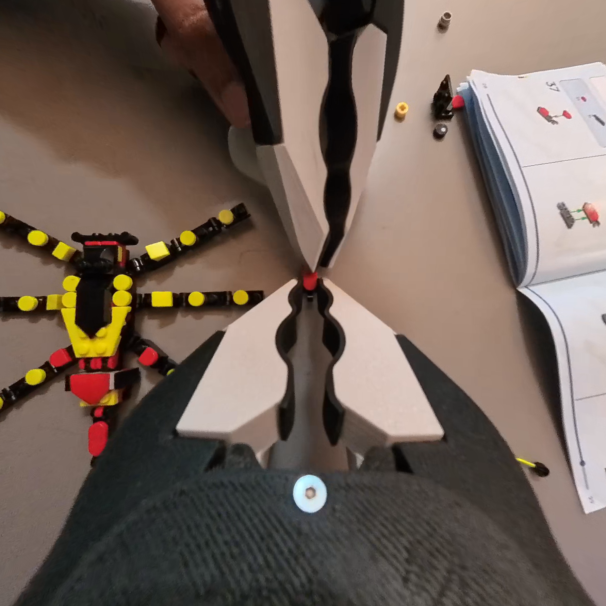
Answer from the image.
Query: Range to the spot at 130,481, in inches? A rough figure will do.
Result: roughly 2 inches
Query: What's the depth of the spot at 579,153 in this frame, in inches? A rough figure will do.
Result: roughly 6 inches
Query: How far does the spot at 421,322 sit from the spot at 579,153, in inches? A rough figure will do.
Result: roughly 5 inches
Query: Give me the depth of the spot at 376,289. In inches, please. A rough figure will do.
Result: roughly 6 inches
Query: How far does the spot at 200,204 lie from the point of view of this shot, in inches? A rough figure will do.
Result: roughly 7 inches
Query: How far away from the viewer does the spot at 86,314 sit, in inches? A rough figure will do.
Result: roughly 5 inches
